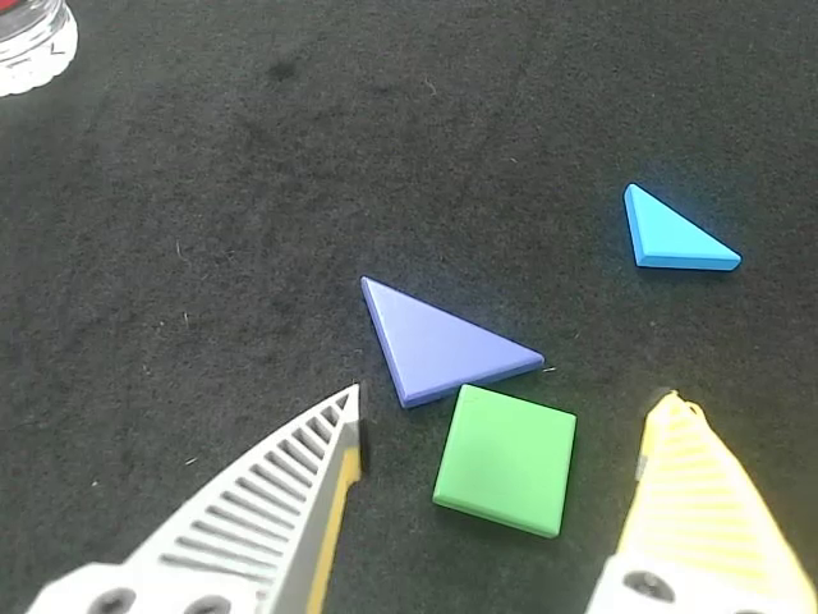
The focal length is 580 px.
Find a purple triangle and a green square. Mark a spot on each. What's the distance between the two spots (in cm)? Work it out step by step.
Purple triangle: pixel (441, 347), depth ≈ 18.2 cm
Green square: pixel (508, 458), depth ≈ 16.3 cm
Gap in the image plane ≈ 3.4 cm
Depth gap = 18.2 - 16.3 = 1.9 cm
Distance = √(gap in the image plane² + depth gap²) = √(3.4² + 1.9²) = 3.9 cm
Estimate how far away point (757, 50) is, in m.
0.272
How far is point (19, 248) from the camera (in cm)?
20.9
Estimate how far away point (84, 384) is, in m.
0.183
